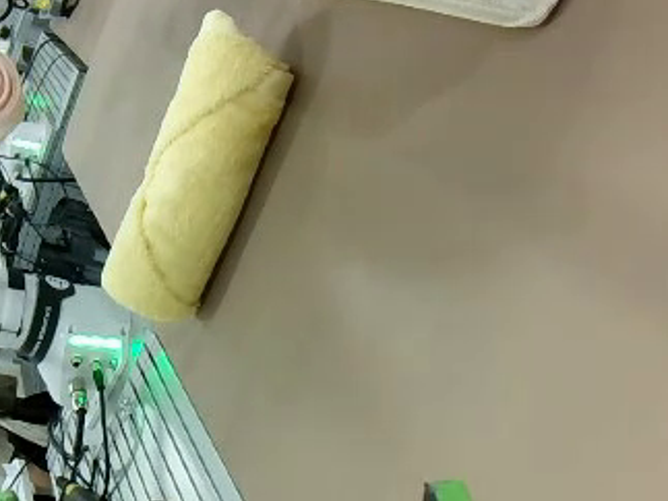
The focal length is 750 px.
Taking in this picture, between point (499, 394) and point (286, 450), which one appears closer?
point (499, 394)

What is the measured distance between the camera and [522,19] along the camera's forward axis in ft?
1.143

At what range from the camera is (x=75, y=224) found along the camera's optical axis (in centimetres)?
217.9

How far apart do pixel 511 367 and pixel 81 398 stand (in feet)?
2.813

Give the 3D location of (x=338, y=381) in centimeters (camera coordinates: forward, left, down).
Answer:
(41.2, -0.3, 7.2)

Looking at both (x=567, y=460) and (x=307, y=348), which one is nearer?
(x=567, y=460)

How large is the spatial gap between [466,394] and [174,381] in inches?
25.13

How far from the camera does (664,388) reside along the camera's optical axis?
0.831 ft

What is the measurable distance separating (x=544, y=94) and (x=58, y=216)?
1.995 metres

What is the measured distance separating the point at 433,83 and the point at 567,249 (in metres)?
0.146

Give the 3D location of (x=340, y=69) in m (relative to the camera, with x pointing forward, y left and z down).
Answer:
(0.503, -0.006, -0.123)

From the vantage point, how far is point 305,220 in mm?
486

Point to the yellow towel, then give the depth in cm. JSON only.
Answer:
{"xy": [193, 162], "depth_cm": 51.9}

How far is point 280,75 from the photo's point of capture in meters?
0.525

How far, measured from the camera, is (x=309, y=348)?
44.3 cm

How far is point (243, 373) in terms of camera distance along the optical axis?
19.66 inches

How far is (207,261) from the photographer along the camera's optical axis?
55.1cm

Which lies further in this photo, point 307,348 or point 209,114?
point 209,114
